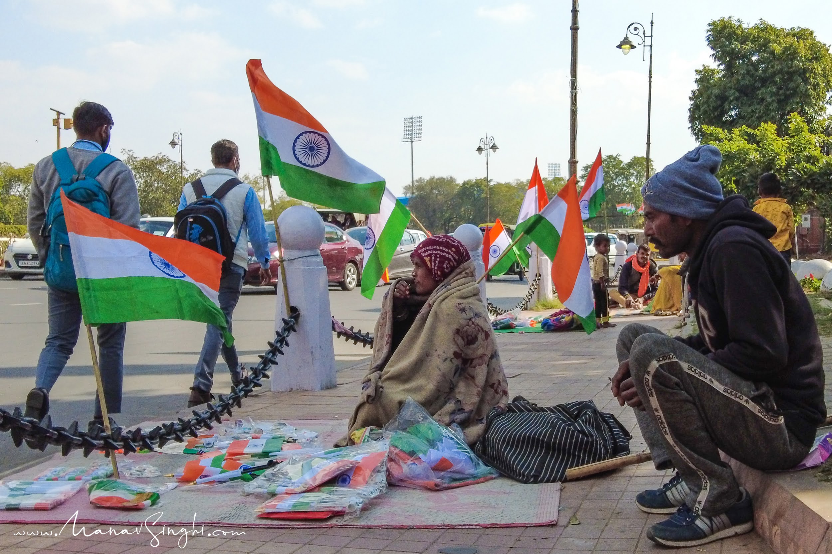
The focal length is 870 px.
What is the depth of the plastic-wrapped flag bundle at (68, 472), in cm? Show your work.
Edge pixels: (33, 479), (112, 468)
Physical size ≈ 40.3 cm
Size in the image = √((112 − 33)² + (479 − 468)²) = 80 px
Distance = focal length × physical size / size in the image = 870 × 40.3 / 80 = 438.3 cm
